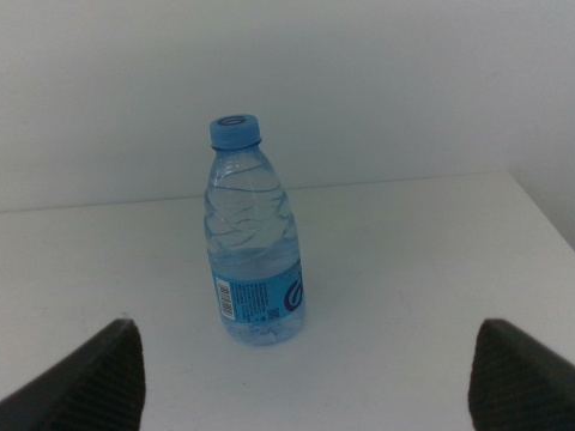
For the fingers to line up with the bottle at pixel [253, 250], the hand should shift 2.3 centimeters left.
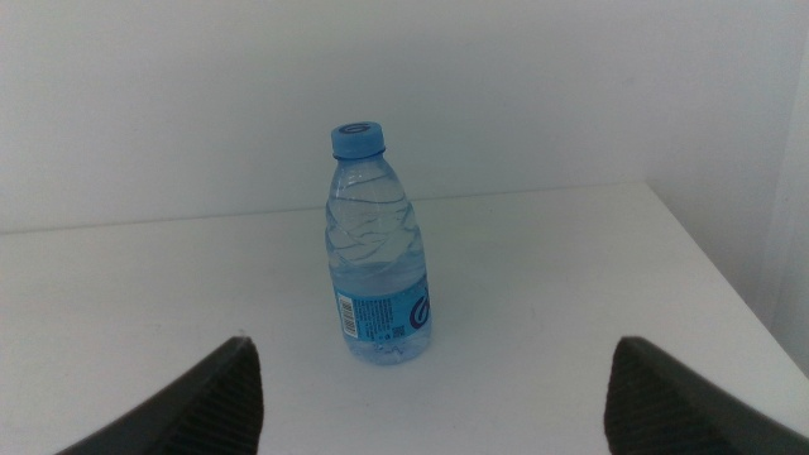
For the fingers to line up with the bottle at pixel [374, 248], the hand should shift 2.5 centimeters left.
